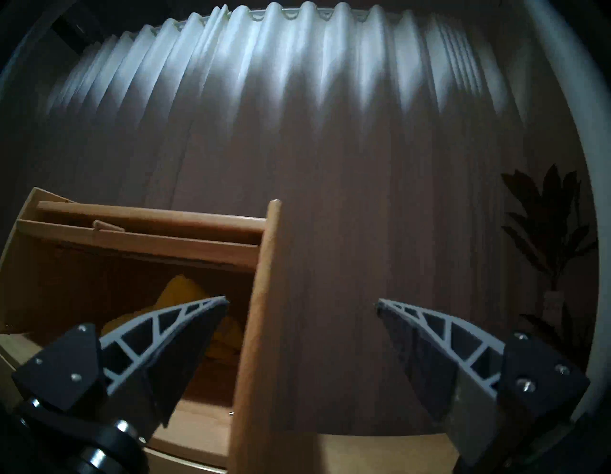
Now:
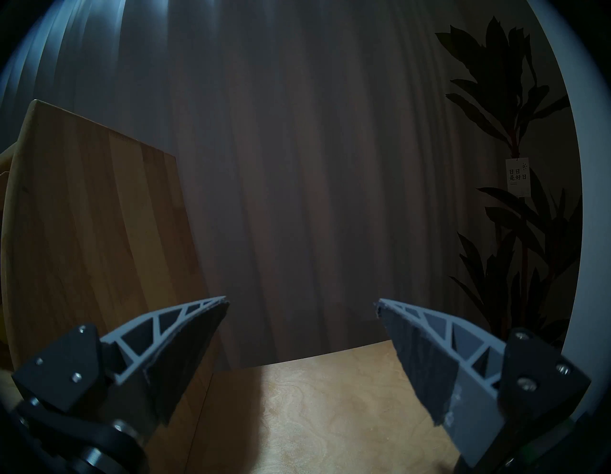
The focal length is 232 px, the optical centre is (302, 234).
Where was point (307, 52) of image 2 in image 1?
[388, 170]
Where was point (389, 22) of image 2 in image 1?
[460, 154]
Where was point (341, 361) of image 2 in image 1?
[391, 444]
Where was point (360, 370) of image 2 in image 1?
[407, 453]
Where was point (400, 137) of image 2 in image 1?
[455, 255]
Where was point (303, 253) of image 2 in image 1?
[348, 341]
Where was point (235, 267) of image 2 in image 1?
[281, 336]
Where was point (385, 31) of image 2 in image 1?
[456, 162]
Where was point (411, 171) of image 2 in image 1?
[461, 287]
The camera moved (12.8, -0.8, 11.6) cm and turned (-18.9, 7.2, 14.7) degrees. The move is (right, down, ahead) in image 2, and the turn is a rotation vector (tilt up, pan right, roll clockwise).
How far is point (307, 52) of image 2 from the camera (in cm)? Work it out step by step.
In image 1: (388, 170)
Lens distortion: too large to triangulate
Estimated depth ≈ 83.1 cm
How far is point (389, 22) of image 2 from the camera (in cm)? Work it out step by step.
In image 1: (460, 154)
Lens distortion: too large to triangulate
Estimated depth ≈ 81.9 cm
